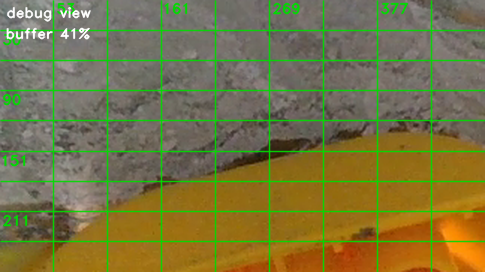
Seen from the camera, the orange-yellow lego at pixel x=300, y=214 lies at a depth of 75 millimetres.
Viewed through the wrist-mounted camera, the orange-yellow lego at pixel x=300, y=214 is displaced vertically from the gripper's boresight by 21 millimetres up.
